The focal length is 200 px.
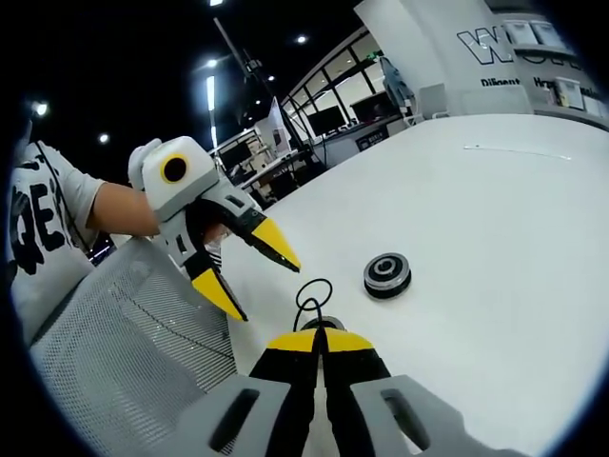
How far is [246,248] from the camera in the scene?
0.419m

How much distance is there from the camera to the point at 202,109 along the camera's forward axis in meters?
3.020

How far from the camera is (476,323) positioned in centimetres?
9.6

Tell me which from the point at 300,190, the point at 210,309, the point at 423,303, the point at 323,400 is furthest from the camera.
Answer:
the point at 300,190

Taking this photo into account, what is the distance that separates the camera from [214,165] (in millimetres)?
178

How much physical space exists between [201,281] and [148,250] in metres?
0.228

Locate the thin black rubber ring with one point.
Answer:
(315, 293)

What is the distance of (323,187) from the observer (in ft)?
1.803

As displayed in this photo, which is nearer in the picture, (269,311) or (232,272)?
(269,311)

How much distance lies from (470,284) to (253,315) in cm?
22.9

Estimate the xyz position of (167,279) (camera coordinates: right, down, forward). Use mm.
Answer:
(-226, 71, 250)

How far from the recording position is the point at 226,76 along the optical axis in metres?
2.441

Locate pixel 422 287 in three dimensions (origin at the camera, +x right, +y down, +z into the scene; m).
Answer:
(0.093, 0.045, 0.150)

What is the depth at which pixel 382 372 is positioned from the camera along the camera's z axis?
0.057m

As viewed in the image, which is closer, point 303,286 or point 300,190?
point 303,286

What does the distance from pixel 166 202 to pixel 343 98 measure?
4494 millimetres

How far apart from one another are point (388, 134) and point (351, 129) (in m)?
0.450

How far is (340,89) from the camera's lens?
345.5 cm
